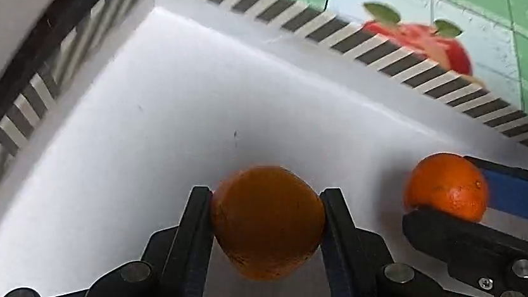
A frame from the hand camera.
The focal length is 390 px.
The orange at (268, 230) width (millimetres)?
31 mm

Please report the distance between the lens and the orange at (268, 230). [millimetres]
100 mm

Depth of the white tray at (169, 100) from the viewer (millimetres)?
176 mm

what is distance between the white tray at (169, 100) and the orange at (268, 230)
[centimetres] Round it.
10 cm

